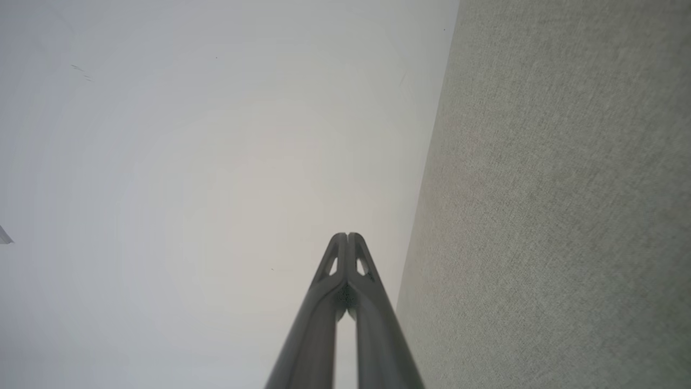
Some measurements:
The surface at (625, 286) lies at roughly 110 mm from the camera.
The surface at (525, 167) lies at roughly 170 mm from the camera.
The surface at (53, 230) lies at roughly 523 mm from the camera.
